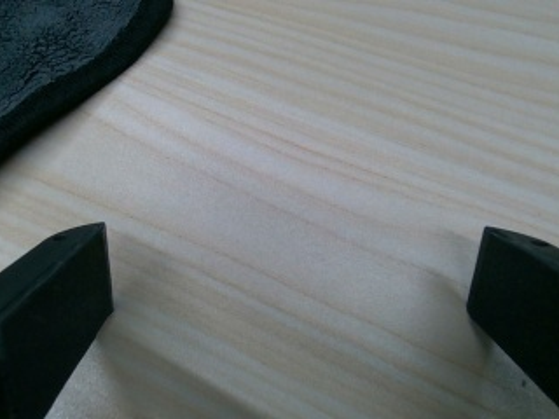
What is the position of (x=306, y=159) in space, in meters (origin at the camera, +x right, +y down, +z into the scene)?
(0.008, -0.015, 0.119)

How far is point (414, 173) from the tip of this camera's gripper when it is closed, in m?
0.045

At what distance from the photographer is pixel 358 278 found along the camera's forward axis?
102 mm

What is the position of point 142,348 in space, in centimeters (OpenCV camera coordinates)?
(-3.3, 3.4, 9.0)

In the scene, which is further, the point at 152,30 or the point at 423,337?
the point at 152,30

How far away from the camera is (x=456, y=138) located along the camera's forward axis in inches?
4.98

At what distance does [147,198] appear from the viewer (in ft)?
0.358

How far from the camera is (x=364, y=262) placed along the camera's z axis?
0.104m

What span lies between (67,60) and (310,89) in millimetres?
85

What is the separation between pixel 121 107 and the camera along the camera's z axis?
0.124 meters

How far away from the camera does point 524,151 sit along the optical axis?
12.6cm

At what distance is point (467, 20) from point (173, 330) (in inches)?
6.23

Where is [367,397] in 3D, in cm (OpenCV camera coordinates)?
(2.0, 4.3, 8.9)

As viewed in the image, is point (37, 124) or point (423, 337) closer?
point (423, 337)

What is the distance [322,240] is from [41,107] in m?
0.100

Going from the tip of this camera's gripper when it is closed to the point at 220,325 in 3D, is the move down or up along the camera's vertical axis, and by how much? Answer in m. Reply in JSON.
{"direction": "down", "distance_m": 0.023}

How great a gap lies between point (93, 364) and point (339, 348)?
5.9 cm

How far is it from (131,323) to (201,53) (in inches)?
3.87

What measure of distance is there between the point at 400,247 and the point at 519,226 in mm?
36

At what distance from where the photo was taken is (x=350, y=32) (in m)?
0.148

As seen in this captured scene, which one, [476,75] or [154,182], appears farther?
[476,75]

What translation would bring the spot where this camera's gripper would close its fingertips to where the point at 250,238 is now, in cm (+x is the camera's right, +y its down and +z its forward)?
(-0.8, 0.2, -0.7)

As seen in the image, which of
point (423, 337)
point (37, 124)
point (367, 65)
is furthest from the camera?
point (367, 65)

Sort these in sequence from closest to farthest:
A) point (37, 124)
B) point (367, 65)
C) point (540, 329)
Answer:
point (540, 329) < point (37, 124) < point (367, 65)

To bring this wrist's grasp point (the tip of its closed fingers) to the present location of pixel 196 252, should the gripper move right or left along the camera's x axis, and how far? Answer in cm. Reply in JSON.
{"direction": "left", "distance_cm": 2.3}

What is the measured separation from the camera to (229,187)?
113mm

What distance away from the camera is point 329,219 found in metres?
0.110
